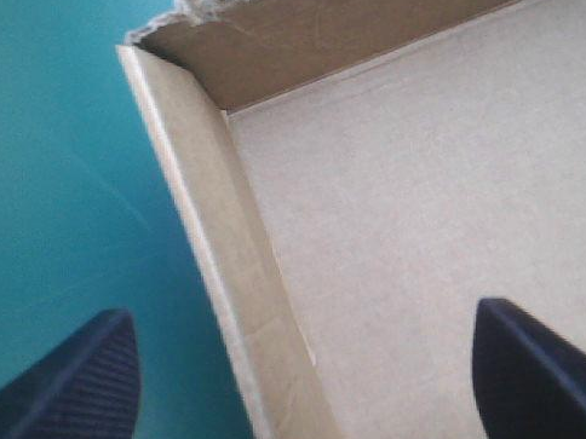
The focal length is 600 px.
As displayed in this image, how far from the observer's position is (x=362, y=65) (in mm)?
257

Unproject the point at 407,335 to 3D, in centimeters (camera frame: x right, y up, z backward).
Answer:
(4.7, -4.8, -25.1)

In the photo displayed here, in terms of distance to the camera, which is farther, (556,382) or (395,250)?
(395,250)

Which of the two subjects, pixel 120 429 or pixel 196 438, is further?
pixel 196 438

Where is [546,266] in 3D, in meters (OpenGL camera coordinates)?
(0.104, -0.019, -0.248)

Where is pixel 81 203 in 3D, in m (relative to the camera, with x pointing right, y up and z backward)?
(-0.093, 0.007, -0.264)

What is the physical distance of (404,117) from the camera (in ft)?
0.84

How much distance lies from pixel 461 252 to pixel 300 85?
0.324 ft

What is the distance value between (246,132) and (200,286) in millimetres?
69

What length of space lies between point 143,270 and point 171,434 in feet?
0.23

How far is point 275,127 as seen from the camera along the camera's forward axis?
258mm

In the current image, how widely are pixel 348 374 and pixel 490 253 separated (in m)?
0.08

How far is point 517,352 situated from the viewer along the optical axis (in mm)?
98

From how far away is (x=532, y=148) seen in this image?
0.823 ft

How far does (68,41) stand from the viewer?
26.9 cm

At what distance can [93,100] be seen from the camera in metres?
0.27

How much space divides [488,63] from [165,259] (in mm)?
162

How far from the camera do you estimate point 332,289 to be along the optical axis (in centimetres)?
25.4

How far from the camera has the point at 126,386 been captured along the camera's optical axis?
0.11 m

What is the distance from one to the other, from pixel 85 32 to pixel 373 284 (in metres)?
0.17

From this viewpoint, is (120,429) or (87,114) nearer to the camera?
(120,429)
